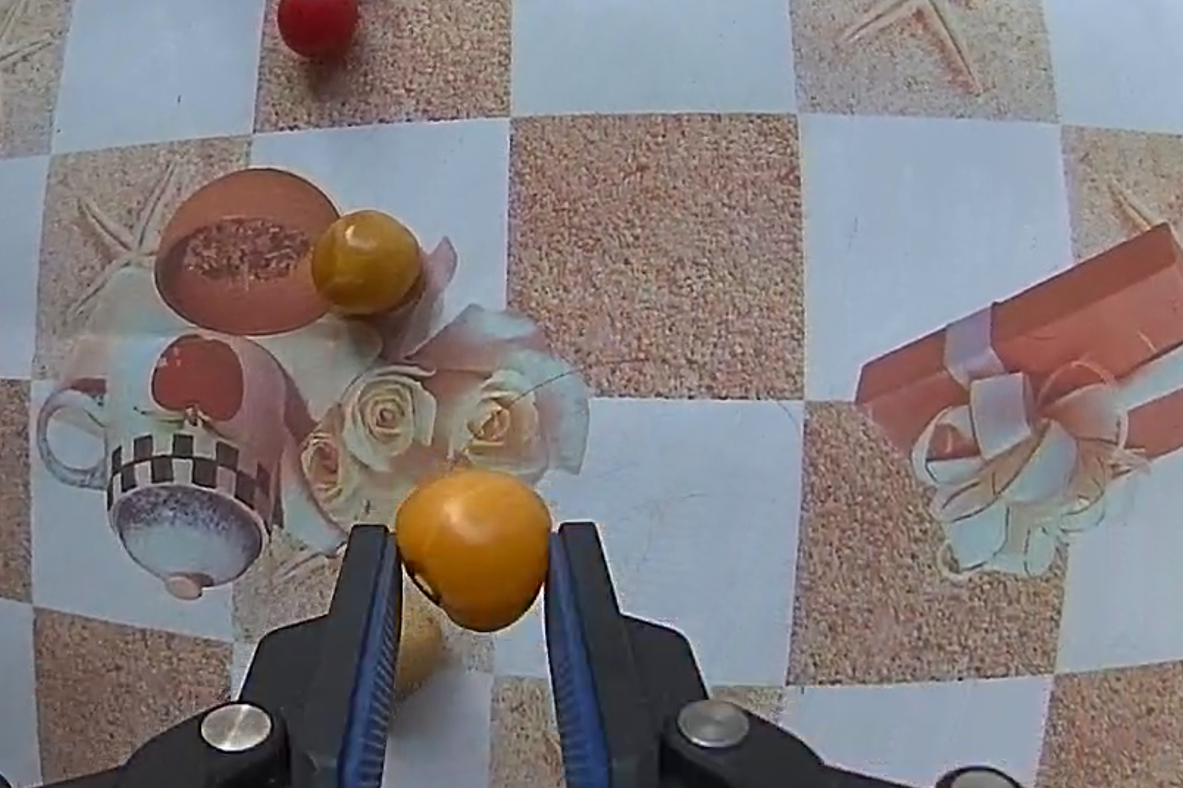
The vertical direction in the picture that takes the yellow-orange tomato at <469, 534> to the yellow tomato at <362, 262> is up.
the yellow-orange tomato at <469, 534> is the destination; in depth from the camera, the yellow tomato at <362, 262> goes closer
Centring the yellow tomato at <362, 262> horizontally in the photo means moving it to the right.
